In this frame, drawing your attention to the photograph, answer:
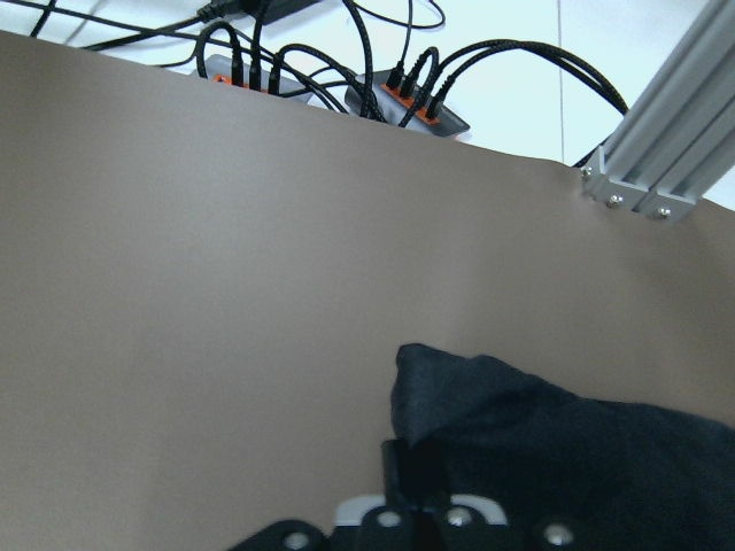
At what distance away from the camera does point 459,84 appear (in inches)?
20.14

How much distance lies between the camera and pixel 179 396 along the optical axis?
9.58 inches

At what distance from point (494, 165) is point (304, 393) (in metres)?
0.211

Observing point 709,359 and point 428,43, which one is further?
point 428,43

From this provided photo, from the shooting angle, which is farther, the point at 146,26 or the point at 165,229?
the point at 146,26

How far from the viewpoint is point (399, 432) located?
21.1cm

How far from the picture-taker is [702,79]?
11.38 inches

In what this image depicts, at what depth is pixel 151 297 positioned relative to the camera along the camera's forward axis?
27.1 centimetres

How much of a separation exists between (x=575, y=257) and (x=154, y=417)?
26.0cm

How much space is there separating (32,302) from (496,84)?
43.9 cm

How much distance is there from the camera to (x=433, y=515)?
12.3 cm

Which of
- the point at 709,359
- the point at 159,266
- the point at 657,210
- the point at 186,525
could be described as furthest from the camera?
the point at 657,210

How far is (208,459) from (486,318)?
164 mm

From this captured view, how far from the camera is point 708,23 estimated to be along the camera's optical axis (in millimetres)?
270

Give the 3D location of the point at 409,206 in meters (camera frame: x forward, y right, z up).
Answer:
(0.338, 0.026, 0.046)

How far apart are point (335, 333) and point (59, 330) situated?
132 mm

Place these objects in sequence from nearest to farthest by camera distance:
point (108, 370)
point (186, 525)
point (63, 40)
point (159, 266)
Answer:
1. point (186, 525)
2. point (108, 370)
3. point (159, 266)
4. point (63, 40)

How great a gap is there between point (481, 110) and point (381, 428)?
350 mm

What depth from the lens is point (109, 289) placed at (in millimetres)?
269

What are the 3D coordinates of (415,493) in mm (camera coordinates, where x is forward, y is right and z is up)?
(149, 13, -60)

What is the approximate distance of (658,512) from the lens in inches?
9.32

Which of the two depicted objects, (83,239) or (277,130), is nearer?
(83,239)

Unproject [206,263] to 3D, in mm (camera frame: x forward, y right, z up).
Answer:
(289, -87, 8)
